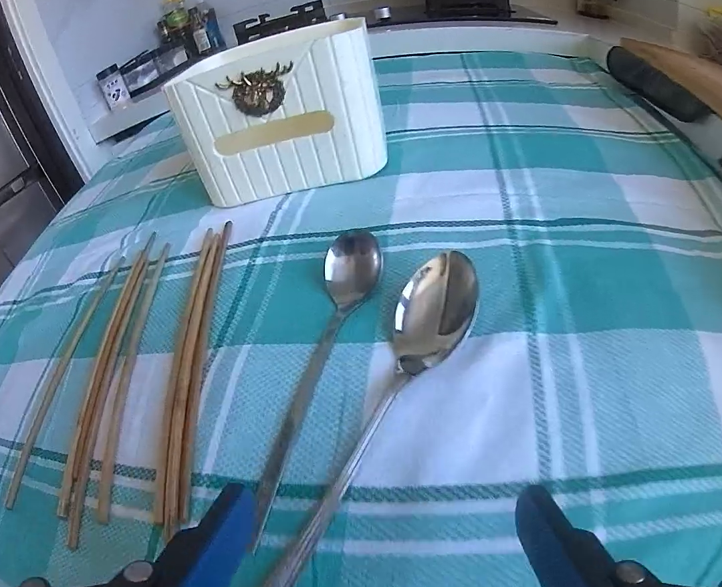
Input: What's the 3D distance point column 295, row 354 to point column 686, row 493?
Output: 0.201 m
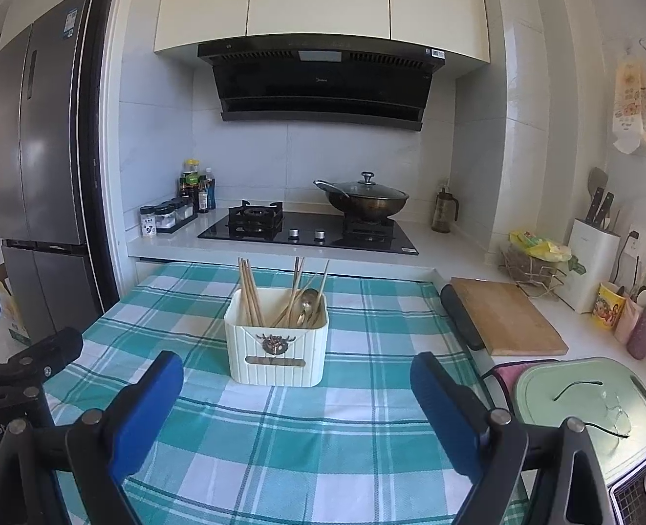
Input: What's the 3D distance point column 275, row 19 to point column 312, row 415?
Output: 1.139 m
